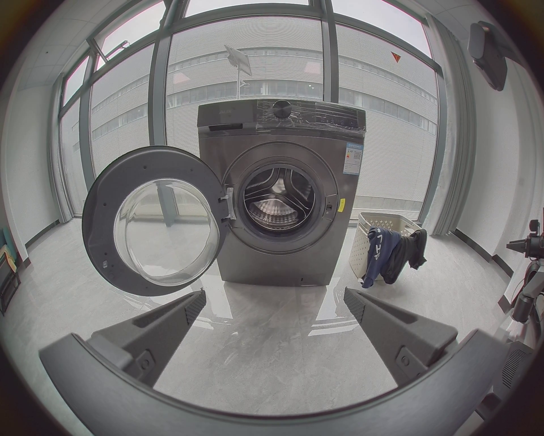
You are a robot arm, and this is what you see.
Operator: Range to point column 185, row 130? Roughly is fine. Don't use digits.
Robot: one thousand ninety-two millimetres
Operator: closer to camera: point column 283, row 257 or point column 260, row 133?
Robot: point column 260, row 133
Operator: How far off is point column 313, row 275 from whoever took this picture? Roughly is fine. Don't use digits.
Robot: six hundred ninety-nine millimetres
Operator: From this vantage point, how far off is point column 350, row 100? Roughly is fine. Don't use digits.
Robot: nine hundred fifty-seven millimetres
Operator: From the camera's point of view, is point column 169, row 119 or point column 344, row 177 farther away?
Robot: point column 169, row 119
